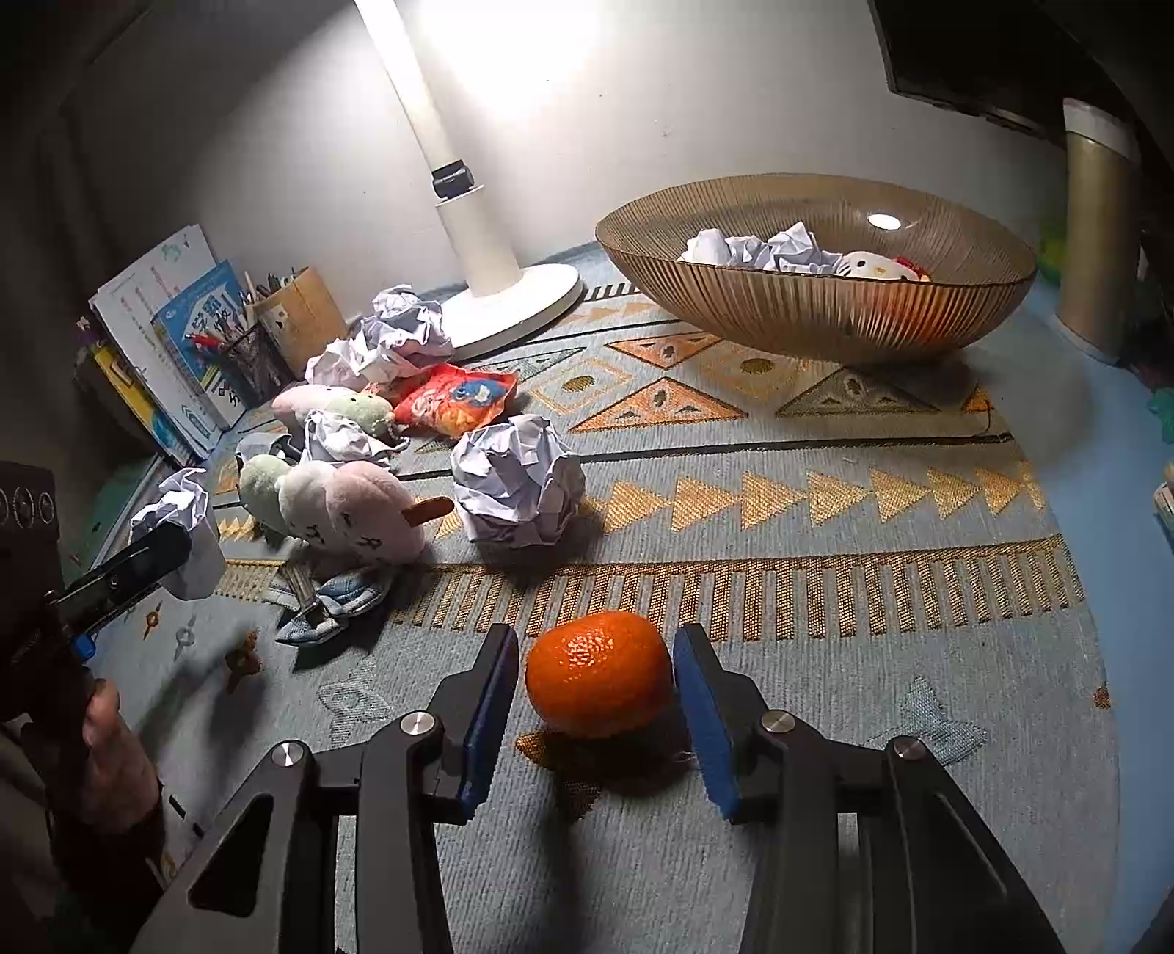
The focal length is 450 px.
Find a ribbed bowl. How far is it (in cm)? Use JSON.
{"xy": [805, 316], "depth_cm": 14.6}
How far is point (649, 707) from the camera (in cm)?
10.5
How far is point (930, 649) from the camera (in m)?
0.11
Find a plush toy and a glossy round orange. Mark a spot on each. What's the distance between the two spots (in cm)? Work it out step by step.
Plush toy: pixel (368, 412), depth ≈ 24.6 cm
Glossy round orange: pixel (601, 671), depth ≈ 10.1 cm
Difference in the image plane ≈ 17.1 cm
Depth difference = 24.6 - 10.1 = 14.5 cm
Distance = √(difference in the image plane² + depth difference²) = √(17.1² + 14.5²) = 22.4 cm
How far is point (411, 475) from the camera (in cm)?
24.2
